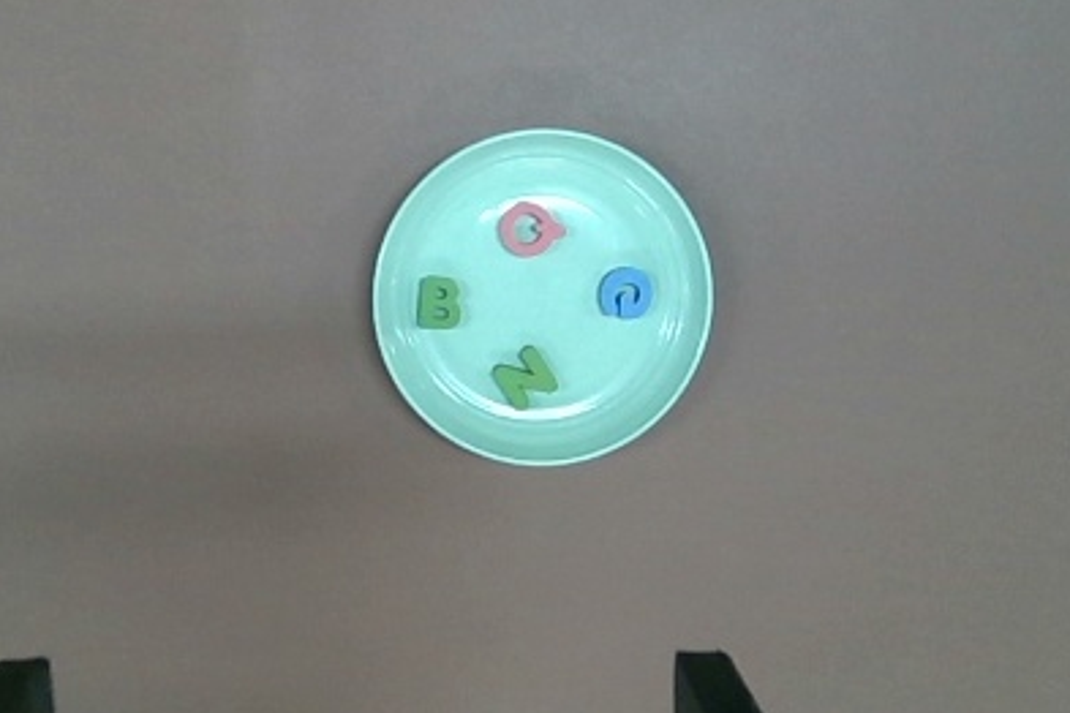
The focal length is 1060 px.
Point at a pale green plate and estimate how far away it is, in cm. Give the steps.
Position in the image: (540, 360)
Edge pixels: (374, 297), (711, 297)
Size in the image = 711 - 374 = 337 px
True size: about 19.7 cm
Distance = focal length * true size / size in the image = 1060 * 19.7 / 337 = 62.0 cm
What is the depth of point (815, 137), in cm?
62.6
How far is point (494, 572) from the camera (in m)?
0.66
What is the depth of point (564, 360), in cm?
63.8
